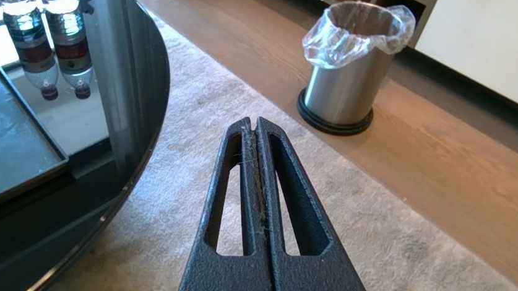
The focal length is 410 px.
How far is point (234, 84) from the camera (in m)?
1.31
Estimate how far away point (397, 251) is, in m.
0.94
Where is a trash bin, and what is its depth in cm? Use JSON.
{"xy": [340, 56], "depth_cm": 94.7}
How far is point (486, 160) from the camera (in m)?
1.15
